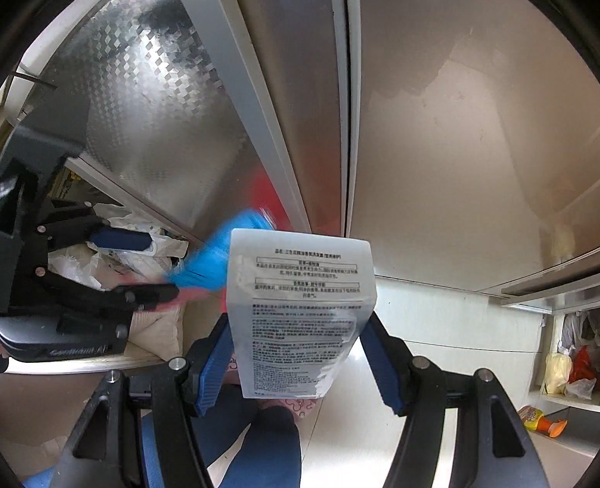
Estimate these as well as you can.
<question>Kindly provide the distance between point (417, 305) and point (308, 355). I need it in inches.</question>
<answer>24.1 inches</answer>
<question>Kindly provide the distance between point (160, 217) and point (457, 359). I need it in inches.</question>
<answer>33.2 inches</answer>
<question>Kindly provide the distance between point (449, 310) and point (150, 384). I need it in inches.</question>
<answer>29.0 inches</answer>
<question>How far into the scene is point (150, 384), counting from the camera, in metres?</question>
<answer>0.061 metres</answer>
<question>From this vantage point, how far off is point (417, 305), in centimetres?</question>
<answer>60.6 centimetres</answer>
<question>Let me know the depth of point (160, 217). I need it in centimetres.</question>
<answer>37.4 centimetres</answer>
